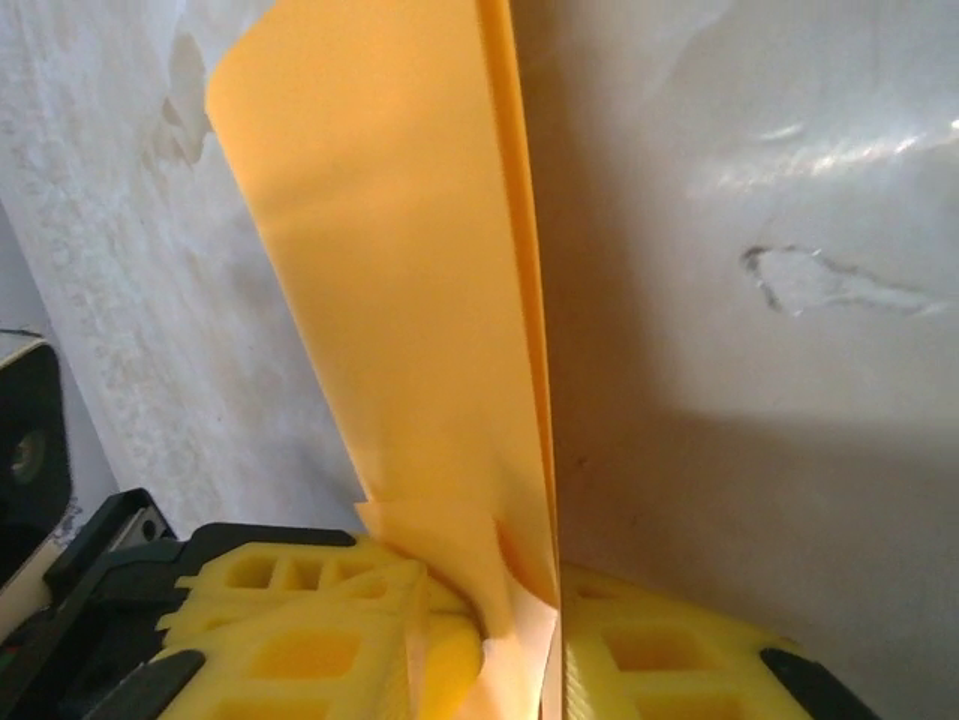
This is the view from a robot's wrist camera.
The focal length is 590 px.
Operator: The paper at [367, 119] within 3.2 cm of the fingers' ends?
Robot: No
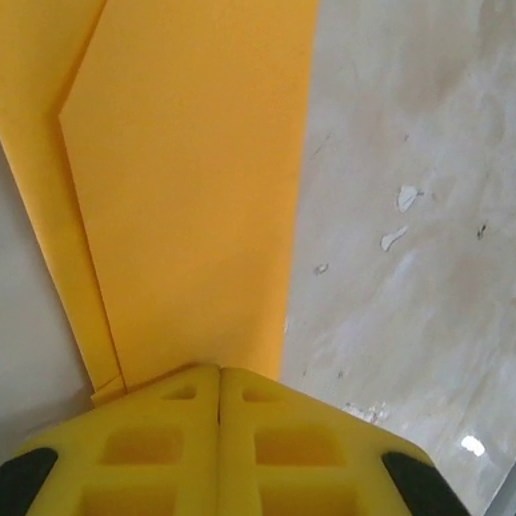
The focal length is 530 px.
Operator: The orange-yellow paper sheet at [183, 119] within 12 cm of the fingers' ends?
Robot: Yes
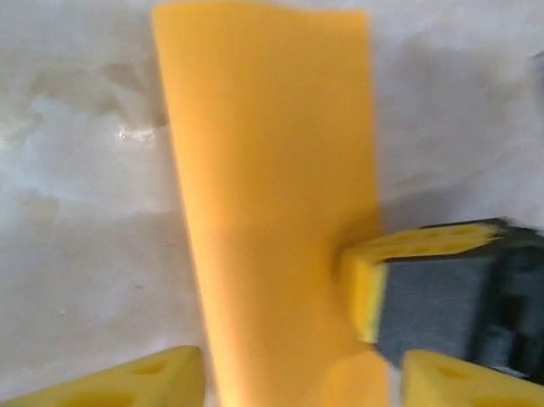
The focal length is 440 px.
Operator: The orange paper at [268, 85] within 18 cm of the fingers' ends?
Robot: Yes
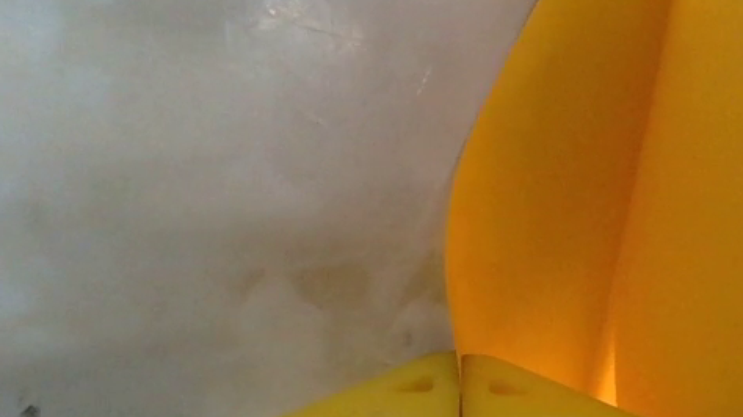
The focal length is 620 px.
Operator: The orange-yellow paper sheet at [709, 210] within 3 cm of the fingers' ends?
Robot: No
